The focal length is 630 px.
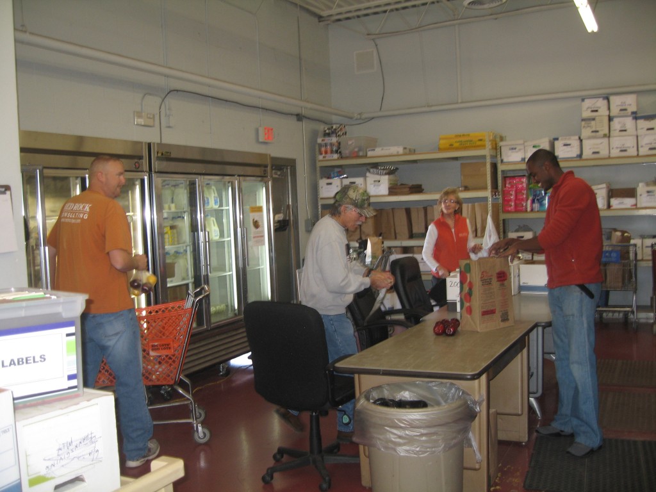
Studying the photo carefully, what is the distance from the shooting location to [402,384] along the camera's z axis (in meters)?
2.92

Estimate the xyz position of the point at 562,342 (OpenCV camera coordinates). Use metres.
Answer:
(1.39, 0.57, 3.76)

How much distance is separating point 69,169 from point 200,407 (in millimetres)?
1961

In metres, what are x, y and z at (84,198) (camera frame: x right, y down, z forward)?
(-1.37, -0.27, 3.59)

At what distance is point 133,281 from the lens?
3.95 meters

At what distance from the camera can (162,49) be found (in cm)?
582

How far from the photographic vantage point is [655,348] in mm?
6305

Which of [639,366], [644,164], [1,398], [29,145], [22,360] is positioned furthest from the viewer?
[644,164]

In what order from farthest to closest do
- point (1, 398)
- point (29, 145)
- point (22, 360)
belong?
point (29, 145) → point (22, 360) → point (1, 398)

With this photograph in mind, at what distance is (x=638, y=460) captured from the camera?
3.60m

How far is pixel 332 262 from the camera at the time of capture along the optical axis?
371 cm

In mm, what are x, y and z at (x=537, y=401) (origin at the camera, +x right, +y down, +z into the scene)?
(1503, 1116, 4562)

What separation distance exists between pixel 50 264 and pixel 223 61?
3642 mm

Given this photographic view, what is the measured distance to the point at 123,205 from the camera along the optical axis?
5.29 m

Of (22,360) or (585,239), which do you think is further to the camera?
(585,239)

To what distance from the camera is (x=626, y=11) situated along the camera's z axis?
7.64 m

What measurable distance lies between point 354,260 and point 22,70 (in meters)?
2.69

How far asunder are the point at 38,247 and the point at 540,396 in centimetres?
378

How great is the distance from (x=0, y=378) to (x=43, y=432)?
178 mm

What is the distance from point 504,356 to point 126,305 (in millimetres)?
2112

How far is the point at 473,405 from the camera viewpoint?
8.77 feet

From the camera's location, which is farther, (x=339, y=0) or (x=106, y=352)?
(x=339, y=0)
